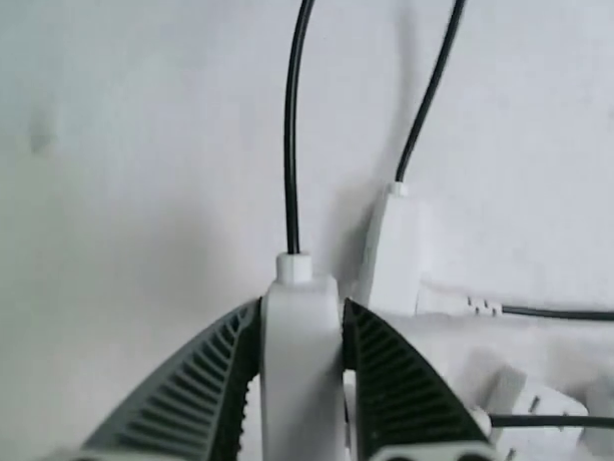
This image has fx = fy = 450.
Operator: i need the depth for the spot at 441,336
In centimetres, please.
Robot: about 20.3 cm
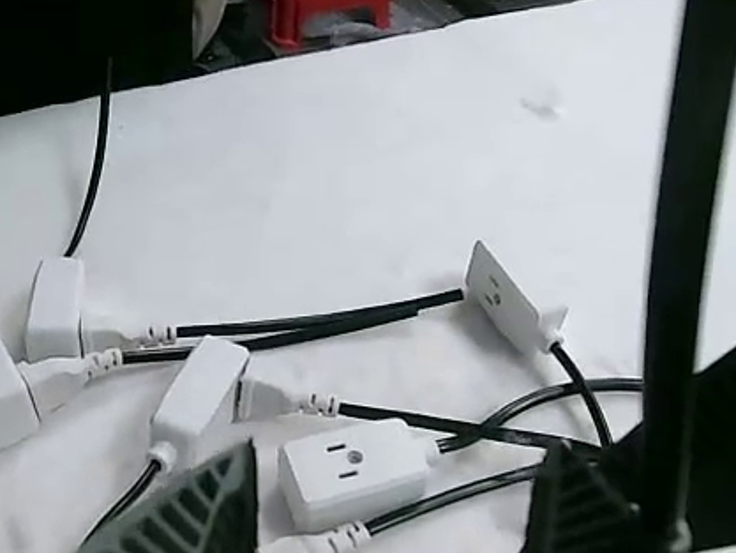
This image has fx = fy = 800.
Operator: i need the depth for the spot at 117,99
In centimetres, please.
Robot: about 48.4 cm
